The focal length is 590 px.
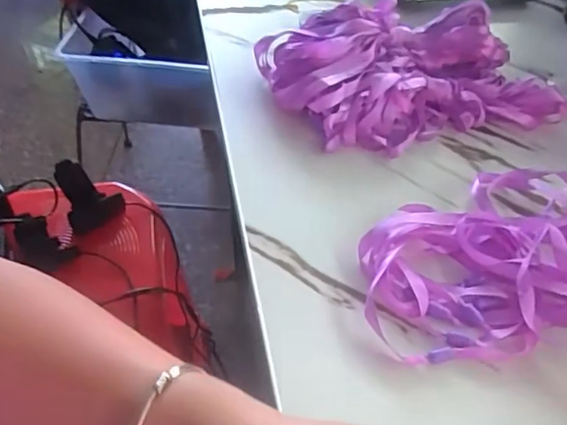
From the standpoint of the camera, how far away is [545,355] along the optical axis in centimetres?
35.5

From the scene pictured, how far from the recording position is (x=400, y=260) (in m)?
0.397

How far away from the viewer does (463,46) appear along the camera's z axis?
527mm

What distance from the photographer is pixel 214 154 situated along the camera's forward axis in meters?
1.520

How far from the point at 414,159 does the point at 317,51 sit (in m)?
0.125

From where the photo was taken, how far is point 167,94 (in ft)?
3.219

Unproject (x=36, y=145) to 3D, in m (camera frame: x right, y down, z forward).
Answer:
(-0.619, -0.167, 1.488)

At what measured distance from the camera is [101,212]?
2.406ft

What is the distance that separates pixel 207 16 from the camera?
2.028 ft

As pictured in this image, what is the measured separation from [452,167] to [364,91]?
96 millimetres

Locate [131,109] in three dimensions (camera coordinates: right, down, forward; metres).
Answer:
(-0.265, -0.179, 1.033)

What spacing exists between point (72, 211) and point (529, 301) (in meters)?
0.548

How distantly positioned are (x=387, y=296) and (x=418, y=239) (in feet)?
0.179

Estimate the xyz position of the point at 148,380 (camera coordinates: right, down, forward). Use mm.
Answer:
(-58, 72, 253)

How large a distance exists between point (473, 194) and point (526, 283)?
9.8cm

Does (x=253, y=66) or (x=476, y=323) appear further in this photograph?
(x=253, y=66)

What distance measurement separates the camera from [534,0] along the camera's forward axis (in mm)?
653

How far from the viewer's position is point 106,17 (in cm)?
107.1

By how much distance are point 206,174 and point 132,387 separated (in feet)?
4.166

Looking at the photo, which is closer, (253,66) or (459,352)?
(459,352)
